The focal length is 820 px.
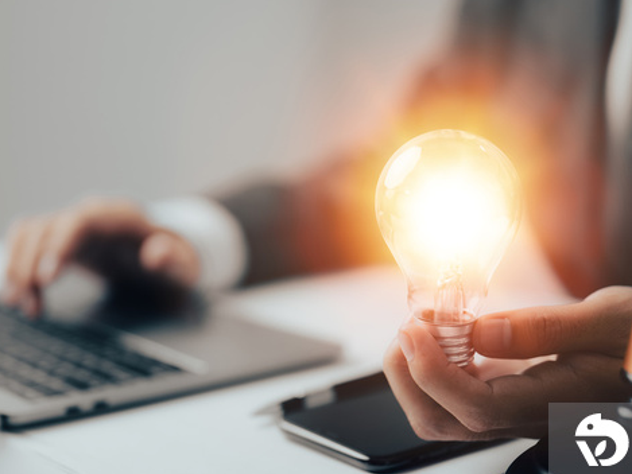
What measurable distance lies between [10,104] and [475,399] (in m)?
1.62

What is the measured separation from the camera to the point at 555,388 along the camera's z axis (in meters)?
0.42

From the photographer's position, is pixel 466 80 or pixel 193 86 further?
pixel 193 86

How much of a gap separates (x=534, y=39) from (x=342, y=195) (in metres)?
0.43

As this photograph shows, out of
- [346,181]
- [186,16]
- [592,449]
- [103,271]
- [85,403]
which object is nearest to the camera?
[592,449]

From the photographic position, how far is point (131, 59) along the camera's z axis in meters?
2.00

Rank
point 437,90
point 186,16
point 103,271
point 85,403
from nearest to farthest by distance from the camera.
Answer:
point 85,403 < point 103,271 < point 437,90 < point 186,16

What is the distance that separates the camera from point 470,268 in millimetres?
465

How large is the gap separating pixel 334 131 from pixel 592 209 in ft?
4.11

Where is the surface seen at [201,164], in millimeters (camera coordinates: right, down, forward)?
(-304, -192, 2189)

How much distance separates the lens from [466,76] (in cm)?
140

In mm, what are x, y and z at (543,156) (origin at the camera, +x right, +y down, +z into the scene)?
(351, -123, 1256)

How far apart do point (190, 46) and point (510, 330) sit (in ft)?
5.97

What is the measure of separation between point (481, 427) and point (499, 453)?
78 mm

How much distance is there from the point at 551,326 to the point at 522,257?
0.93 meters

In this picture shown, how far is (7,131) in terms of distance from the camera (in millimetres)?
1796

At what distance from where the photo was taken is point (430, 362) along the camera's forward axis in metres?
0.39

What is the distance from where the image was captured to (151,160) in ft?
6.86

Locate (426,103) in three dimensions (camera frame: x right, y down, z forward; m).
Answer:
(0.19, -0.23, 1.40)

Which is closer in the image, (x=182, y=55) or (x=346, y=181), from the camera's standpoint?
(x=346, y=181)

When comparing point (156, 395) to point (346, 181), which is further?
point (346, 181)

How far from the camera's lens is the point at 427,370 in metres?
0.39

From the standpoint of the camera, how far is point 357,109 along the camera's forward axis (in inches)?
88.6
